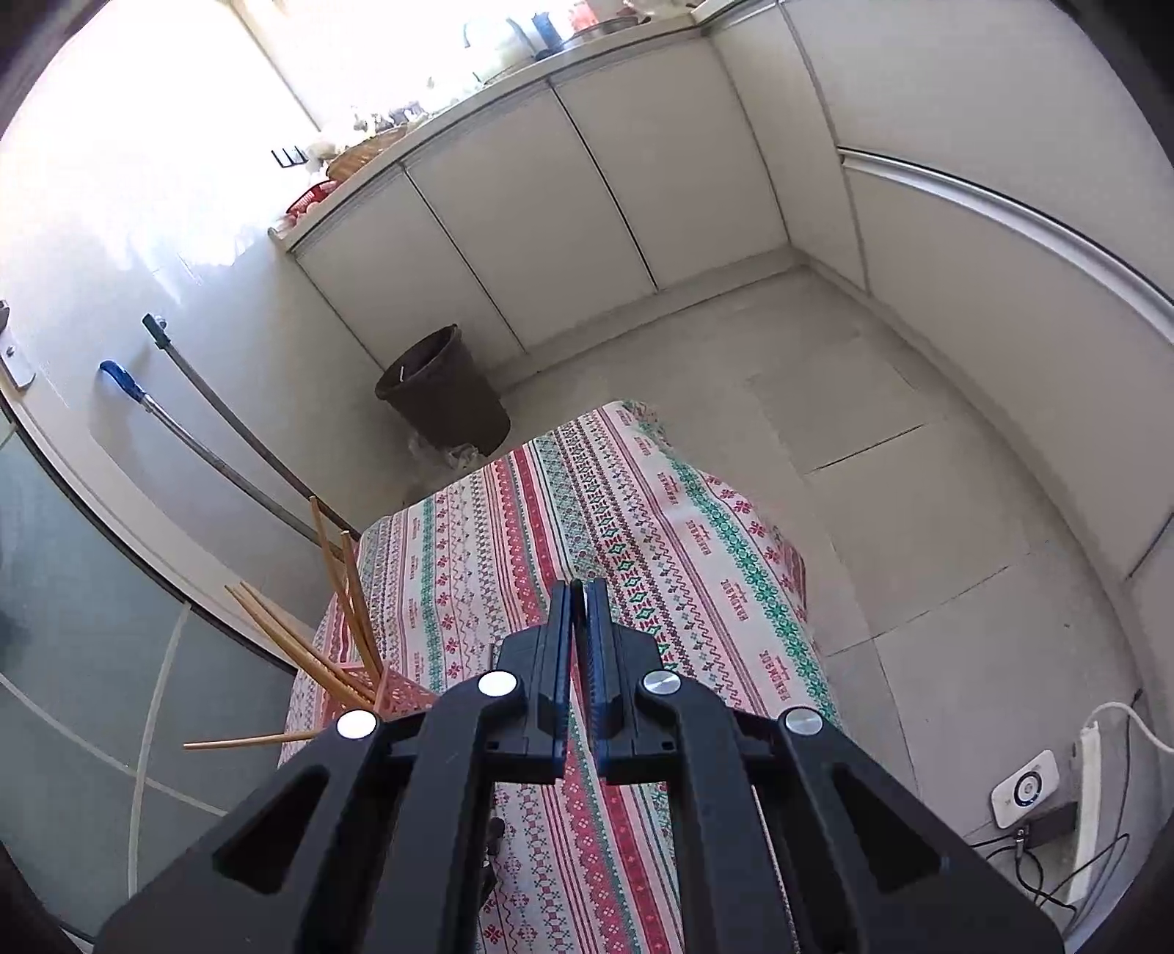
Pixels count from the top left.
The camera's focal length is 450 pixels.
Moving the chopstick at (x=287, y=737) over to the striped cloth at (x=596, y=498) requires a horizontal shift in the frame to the right.
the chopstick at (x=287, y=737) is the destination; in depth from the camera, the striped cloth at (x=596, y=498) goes closer
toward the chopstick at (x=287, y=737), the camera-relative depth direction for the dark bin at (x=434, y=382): closer
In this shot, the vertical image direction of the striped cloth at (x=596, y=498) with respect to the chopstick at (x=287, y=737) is up.
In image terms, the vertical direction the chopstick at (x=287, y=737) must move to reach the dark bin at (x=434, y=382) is up.
